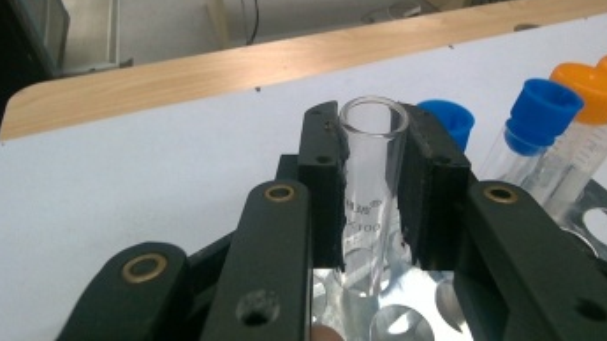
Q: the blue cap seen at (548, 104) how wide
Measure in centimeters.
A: 1.5 centimeters
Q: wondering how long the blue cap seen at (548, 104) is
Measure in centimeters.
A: 2.3 centimeters
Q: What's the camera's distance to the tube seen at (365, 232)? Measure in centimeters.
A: 9.2 centimeters
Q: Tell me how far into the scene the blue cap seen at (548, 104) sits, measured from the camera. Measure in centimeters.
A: 10.4 centimeters
